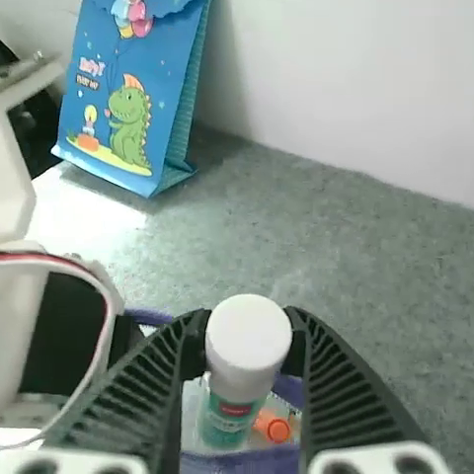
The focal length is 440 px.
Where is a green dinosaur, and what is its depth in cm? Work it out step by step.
Position in the image: (130, 104)
Edges: (129, 75), (129, 163)
Size in the image = 163 - 75 = 88 px
Physical size ≈ 10.9 cm
Distance = focal length · physical size / size in the image = 440 · 10.9 / 88 = 54.5 cm
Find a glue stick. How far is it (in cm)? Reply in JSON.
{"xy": [249, 330], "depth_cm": 11.4}
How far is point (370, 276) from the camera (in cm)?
41.2
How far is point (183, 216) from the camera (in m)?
0.518
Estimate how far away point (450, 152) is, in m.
0.438
